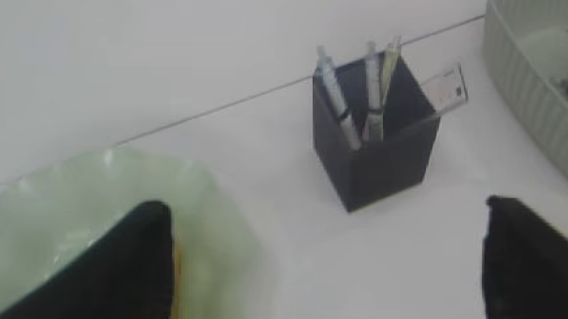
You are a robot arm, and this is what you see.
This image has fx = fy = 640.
how far ahead of the gripper tips is the pale green plate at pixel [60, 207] along its axis
Report lengths in millimetres. Leave out the unit. -> 327
to reach the pale green plate do the jaws go right? -> no
